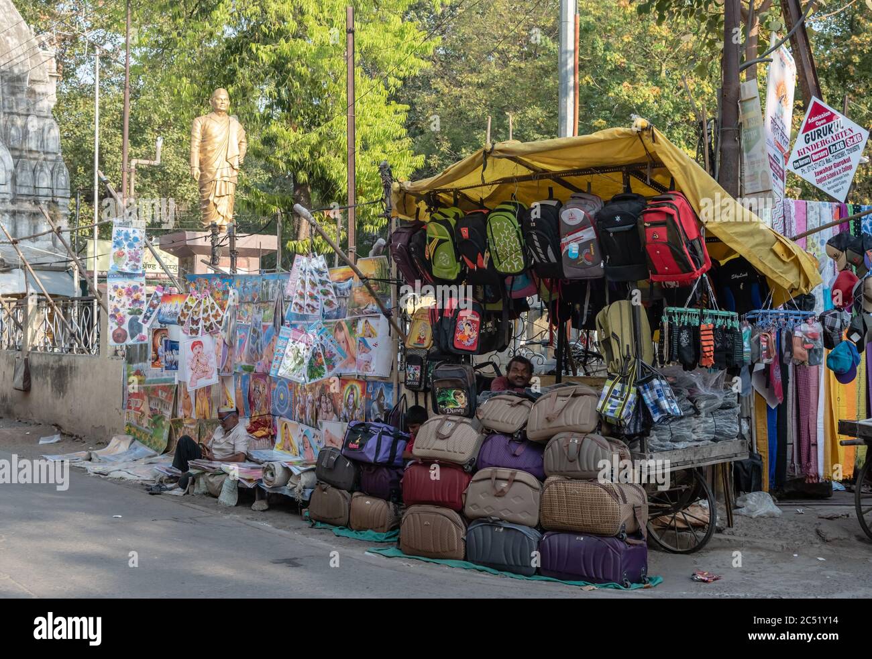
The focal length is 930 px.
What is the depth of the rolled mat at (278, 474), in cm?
1050.0
